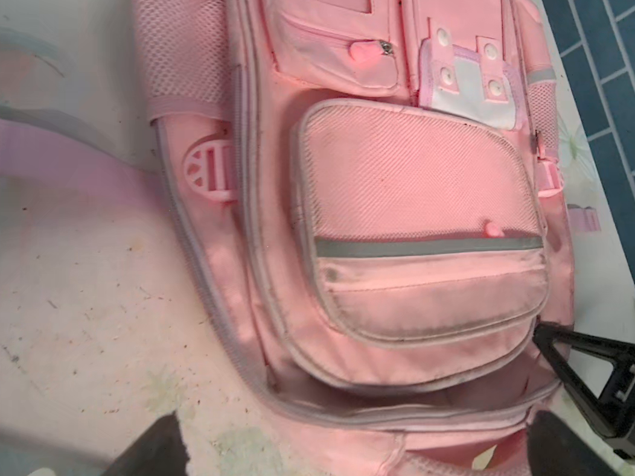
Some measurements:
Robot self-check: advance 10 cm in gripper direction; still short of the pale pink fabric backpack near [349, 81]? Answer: yes
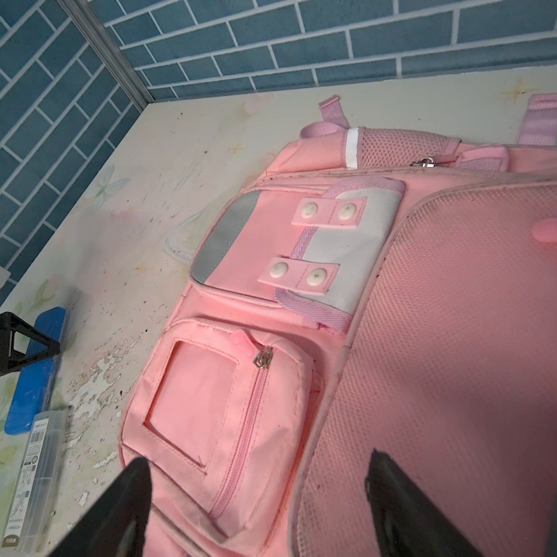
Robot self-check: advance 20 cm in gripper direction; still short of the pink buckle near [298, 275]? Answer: no
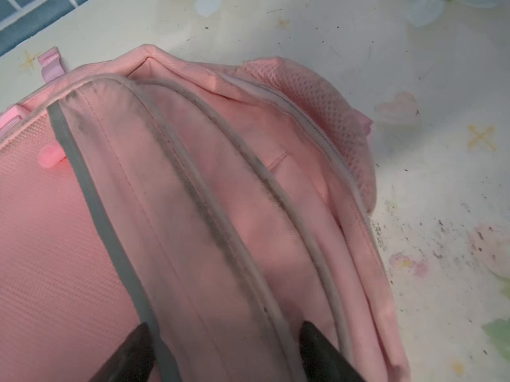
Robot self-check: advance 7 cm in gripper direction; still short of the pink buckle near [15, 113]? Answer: yes
